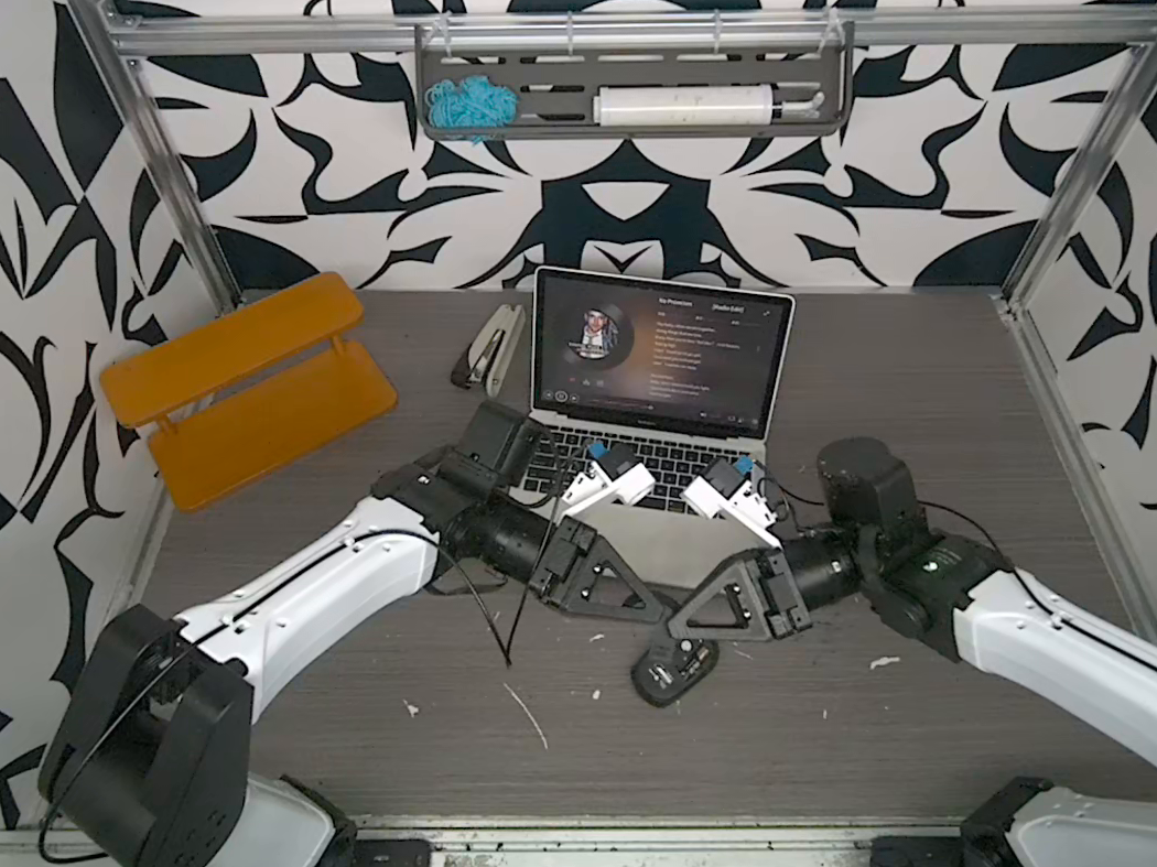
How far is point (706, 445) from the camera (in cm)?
104.2
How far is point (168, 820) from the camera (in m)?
0.42
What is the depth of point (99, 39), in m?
0.93
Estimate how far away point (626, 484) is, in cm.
70.0
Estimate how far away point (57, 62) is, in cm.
87.6
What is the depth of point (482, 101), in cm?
92.0
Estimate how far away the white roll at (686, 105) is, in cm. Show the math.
Actual span ≈ 20.4 cm
Edge pixels: (593, 105), (780, 105)
Span in the image = 780 − 593 = 187 px
Focal length ≈ 840 px
Distance from the camera = focal length × actual span ÷ span in the image = 840 × 20.4 ÷ 187 = 91.6 cm
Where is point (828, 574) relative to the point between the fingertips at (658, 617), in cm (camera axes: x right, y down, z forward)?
13.2, -3.8, -1.5
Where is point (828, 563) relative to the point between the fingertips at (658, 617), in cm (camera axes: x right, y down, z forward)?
13.3, -4.6, -1.2
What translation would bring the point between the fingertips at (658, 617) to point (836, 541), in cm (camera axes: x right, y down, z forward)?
14.3, -6.2, -0.2
